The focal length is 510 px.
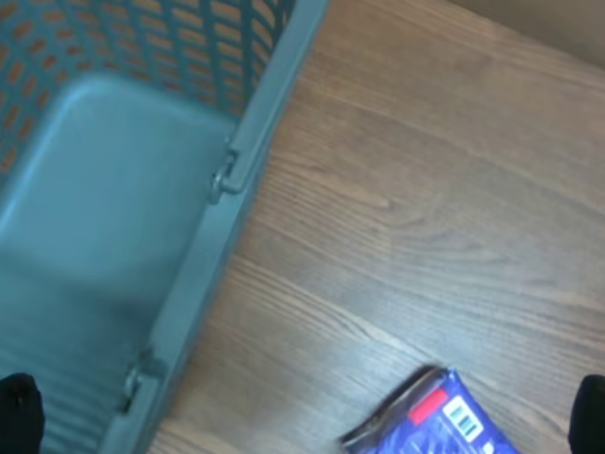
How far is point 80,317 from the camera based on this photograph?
1.580 ft

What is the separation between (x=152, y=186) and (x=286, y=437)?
27.8cm

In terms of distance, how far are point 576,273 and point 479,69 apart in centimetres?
24.6

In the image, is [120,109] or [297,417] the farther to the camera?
[120,109]

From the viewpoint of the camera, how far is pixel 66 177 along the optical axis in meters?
0.51

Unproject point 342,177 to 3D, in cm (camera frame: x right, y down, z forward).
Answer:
(4.2, -5.3, 53.9)

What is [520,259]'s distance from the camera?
52.1 cm

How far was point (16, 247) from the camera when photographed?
1.628ft

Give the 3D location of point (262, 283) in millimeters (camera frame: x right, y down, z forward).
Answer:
(-40, 56, 511)

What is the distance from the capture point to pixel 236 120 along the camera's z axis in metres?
0.52

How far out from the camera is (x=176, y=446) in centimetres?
47.4

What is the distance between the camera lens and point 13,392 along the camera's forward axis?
0.09 m

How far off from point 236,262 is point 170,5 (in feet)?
0.82

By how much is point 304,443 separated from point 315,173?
26.8 cm

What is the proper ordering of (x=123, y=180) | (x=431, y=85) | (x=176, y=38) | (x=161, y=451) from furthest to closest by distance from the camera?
(x=431, y=85)
(x=123, y=180)
(x=161, y=451)
(x=176, y=38)

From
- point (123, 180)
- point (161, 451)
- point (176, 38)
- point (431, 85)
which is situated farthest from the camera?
point (431, 85)

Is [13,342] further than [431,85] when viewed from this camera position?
No

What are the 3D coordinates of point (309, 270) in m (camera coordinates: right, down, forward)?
(0.007, 0.044, 0.515)

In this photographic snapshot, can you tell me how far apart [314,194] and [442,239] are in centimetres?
14.0

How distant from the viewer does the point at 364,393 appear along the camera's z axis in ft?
1.60

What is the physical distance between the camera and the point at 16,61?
1.461 ft

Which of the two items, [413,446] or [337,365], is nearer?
[413,446]

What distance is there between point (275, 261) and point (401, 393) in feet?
0.58
